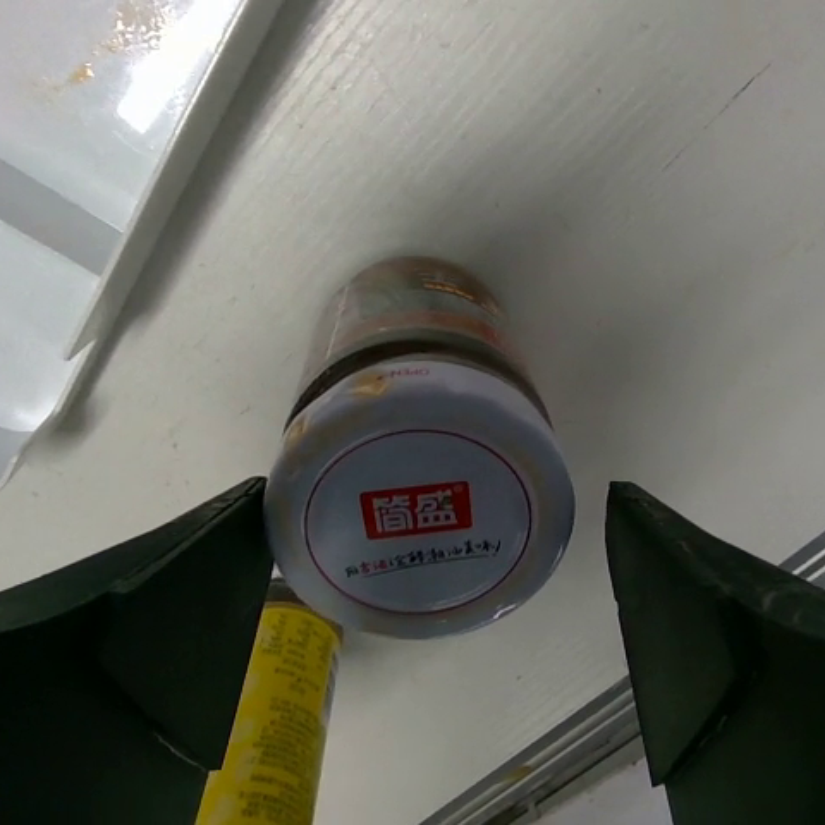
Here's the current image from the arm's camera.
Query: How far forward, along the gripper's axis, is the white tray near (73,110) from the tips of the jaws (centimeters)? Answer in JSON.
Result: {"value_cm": 8.9}
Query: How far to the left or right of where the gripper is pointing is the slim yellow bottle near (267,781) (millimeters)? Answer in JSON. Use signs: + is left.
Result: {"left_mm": 48}
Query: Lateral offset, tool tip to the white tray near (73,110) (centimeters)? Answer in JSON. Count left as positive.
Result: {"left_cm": 9.7}
